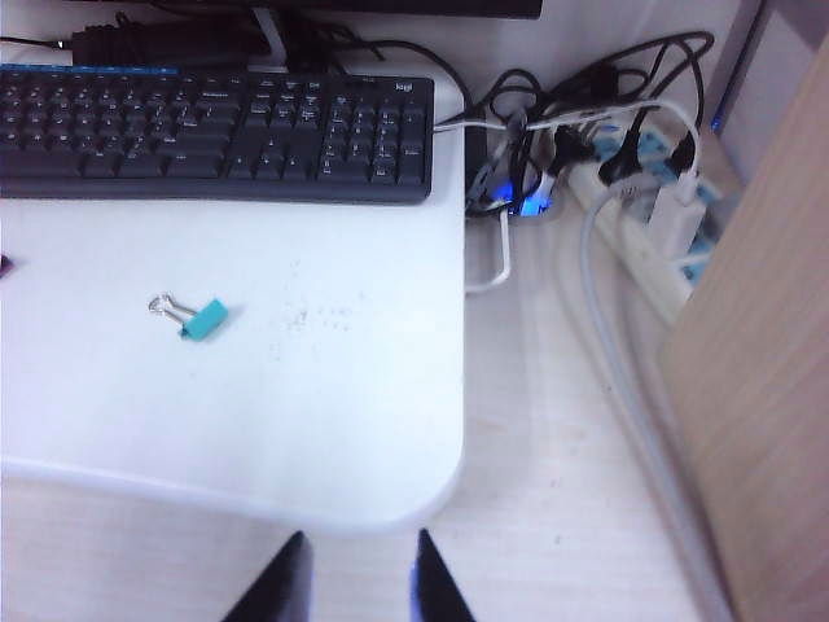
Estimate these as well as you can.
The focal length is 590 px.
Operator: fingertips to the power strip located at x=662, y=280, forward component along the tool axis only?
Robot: 0.315 m
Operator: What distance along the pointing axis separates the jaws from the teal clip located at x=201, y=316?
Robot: 0.219 m
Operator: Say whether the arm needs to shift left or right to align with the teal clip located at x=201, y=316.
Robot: Left
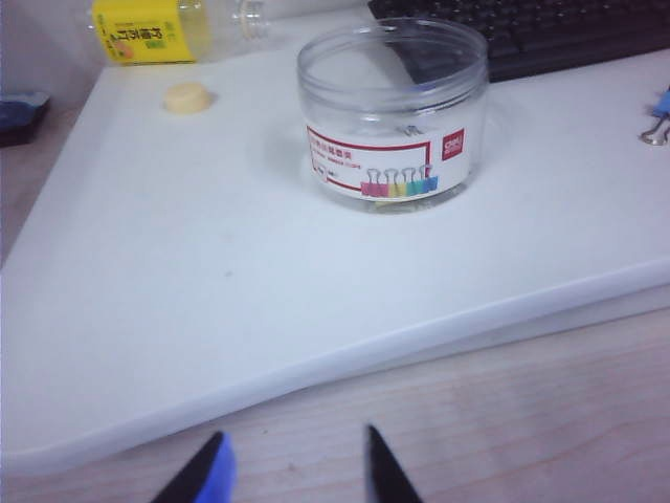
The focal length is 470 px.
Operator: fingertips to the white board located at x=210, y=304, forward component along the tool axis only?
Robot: 0.116 m
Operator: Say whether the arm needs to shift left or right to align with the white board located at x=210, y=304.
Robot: Left
